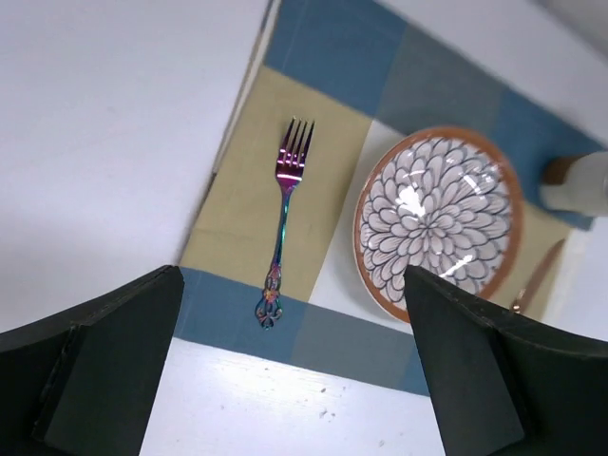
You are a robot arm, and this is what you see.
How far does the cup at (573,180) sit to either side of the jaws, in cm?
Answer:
30.4 to the right
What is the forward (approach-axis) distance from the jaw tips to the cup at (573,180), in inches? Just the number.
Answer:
8.7
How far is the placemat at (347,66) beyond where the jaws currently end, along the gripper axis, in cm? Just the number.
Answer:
26.8
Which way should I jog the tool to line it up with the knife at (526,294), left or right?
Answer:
right
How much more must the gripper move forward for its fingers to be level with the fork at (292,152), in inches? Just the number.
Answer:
7.8
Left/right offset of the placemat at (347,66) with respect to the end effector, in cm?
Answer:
4.6 to the right
